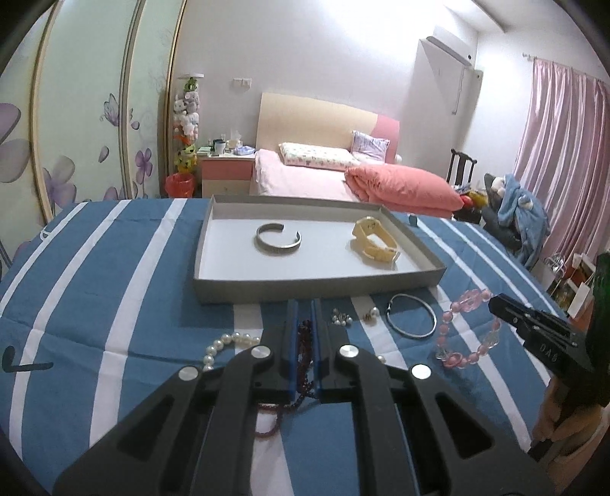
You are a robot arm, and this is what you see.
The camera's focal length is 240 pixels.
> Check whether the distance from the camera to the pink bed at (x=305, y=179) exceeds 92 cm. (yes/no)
Yes.
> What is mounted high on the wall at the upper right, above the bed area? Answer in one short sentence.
It is a white wall-mounted air conditioner.
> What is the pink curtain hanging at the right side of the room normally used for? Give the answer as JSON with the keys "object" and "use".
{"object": "curtain", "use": "covering a window to block light and give privacy"}
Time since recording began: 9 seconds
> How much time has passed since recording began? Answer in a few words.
9 seconds
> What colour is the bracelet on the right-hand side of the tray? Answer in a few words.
Gold
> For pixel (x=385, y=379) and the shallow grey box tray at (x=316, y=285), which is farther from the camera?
The shallow grey box tray at (x=316, y=285).
